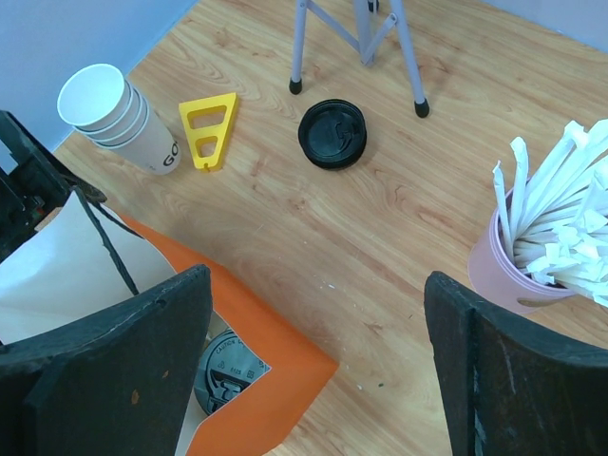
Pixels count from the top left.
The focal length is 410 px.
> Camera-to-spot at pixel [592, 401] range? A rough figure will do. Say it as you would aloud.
five centimetres
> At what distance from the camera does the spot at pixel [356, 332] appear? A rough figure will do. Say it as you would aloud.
fifty centimetres
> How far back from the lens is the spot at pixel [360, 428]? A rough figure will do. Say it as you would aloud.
forty-six centimetres
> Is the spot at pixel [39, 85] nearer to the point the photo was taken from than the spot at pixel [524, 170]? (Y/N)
N
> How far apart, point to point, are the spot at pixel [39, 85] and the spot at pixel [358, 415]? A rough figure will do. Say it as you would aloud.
seventy-one centimetres
